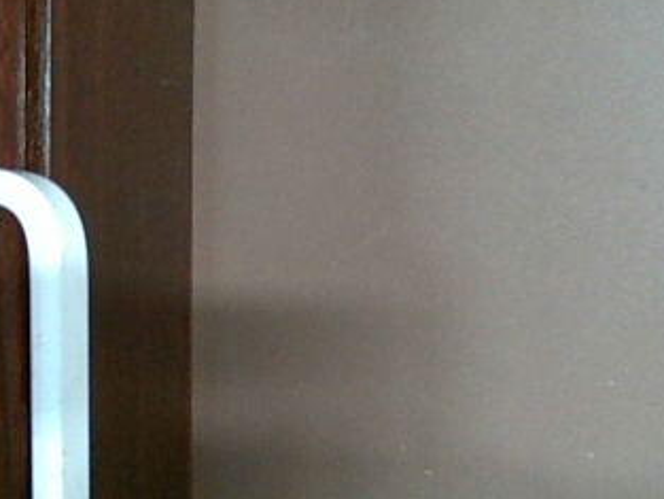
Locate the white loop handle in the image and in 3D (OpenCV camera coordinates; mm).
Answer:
[60, 436], at (-56, 38, 163)

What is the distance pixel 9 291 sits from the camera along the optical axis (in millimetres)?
189

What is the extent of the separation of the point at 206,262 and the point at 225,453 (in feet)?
0.249

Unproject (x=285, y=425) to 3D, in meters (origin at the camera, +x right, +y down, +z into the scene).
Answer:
(-0.019, 0.068, 0.316)

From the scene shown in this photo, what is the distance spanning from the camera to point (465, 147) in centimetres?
29.7

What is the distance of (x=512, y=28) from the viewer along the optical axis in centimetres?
29.2

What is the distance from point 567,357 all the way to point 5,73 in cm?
20.4

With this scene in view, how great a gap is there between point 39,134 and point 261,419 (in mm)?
155

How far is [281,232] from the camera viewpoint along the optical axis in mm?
314

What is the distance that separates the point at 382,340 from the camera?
306mm

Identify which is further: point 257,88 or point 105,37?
point 257,88

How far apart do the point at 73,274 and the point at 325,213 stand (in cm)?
15.4

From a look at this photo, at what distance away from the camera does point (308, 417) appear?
0.314 m

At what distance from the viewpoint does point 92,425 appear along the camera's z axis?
0.783 ft

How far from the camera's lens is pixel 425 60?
299 millimetres

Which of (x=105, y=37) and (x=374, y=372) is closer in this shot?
(x=105, y=37)

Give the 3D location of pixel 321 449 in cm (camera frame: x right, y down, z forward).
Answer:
(-0.5, 7.6, 31.4)

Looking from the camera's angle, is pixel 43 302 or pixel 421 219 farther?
pixel 421 219
